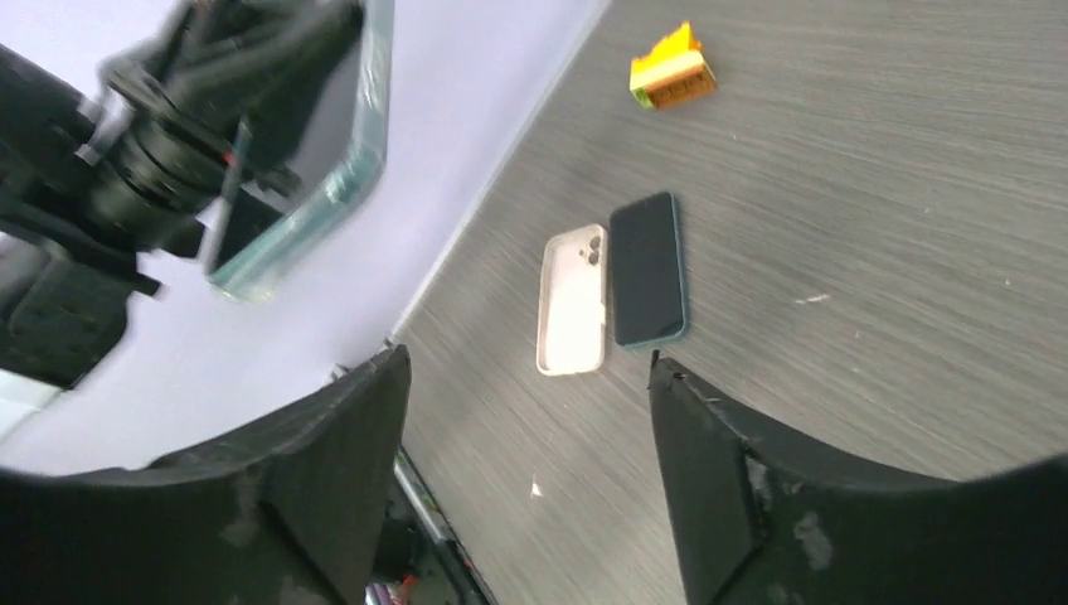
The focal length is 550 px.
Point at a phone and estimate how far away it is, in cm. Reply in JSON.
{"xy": [650, 314], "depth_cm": 48.5}
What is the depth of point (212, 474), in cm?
6.5
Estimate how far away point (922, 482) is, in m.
0.069
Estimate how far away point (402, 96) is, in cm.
67.9
